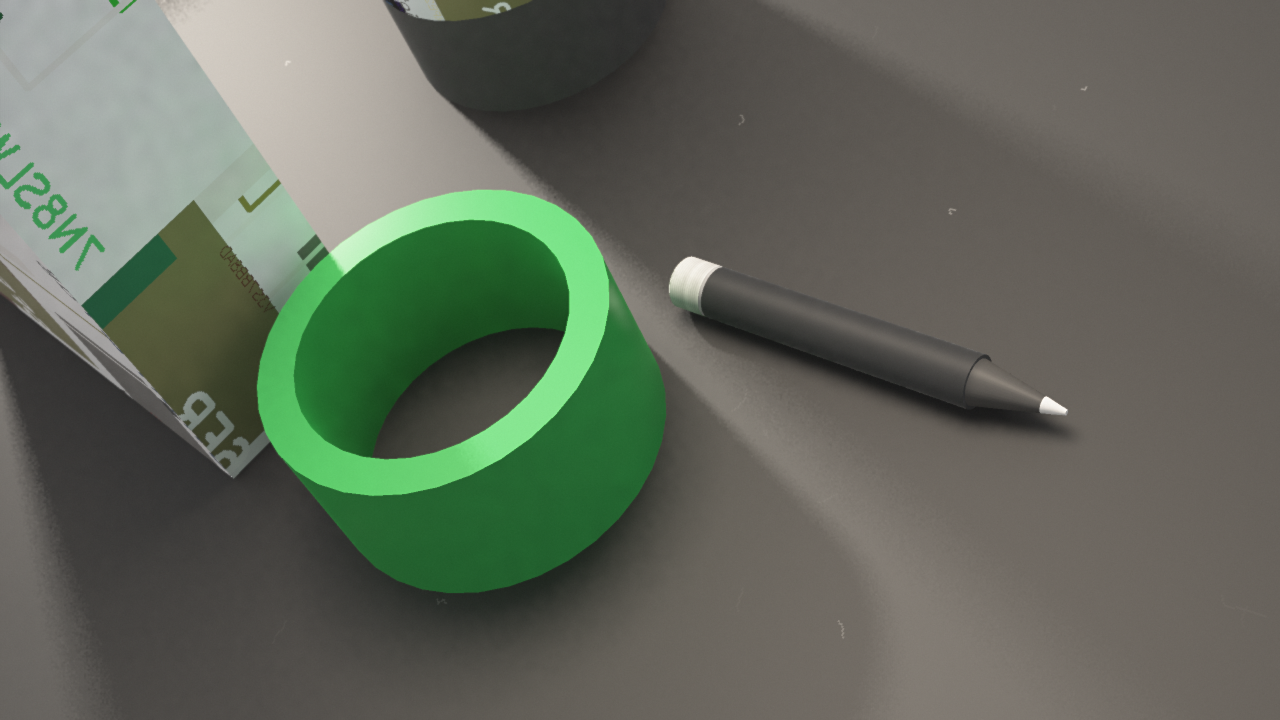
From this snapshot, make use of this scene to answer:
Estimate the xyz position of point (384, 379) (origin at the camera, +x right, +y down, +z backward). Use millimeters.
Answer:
(-72, 5, -518)

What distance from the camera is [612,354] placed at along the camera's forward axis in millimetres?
456

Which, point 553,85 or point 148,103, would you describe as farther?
point 553,85

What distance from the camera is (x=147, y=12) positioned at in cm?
44.3

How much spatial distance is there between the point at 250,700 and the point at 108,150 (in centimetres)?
14.6

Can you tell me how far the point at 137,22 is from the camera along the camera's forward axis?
0.442 meters

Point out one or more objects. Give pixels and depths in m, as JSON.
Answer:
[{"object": "marker", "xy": [852, 339], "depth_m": 0.469}]

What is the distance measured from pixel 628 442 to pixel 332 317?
0.090m

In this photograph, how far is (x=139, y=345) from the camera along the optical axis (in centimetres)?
48.2

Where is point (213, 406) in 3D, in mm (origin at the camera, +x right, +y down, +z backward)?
(-118, 13, -509)

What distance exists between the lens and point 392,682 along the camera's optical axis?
1.534 ft

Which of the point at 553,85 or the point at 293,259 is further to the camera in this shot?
the point at 553,85

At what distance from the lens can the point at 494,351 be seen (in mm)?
524

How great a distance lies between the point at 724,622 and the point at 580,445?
5.6 centimetres

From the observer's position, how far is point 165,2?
0.680 meters

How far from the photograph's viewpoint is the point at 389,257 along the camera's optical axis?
49.7 centimetres

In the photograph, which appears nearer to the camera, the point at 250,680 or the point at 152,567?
the point at 250,680

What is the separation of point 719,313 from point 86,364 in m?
0.211
